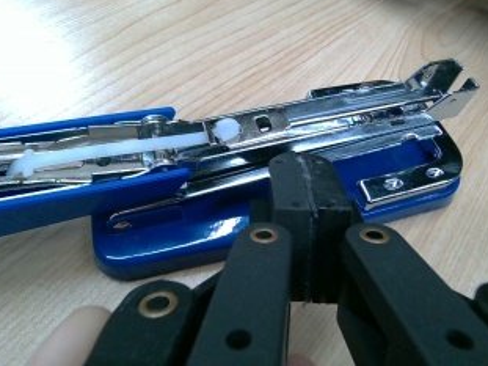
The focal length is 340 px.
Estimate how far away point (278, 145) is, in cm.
10.0
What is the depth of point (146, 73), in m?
0.155
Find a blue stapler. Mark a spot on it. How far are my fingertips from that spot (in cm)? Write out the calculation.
Where the fingertips would meet: pixel (294, 197), depth ≈ 11.2 cm
Blue stapler: pixel (162, 175), depth ≈ 8.7 cm
Ahead = object depth − fingertip depth = 8.7 − 11.2 = -2.5 cm
Right of the fingertips ≈ -3.6 cm
Down from the fingertips ≈ -0.7 cm
Straight-line distance = √(ahead² + right² + down²) = √((-2.5)² + (-3.6)² + (-0.7)²) = 4.4 cm
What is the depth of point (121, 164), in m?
0.089
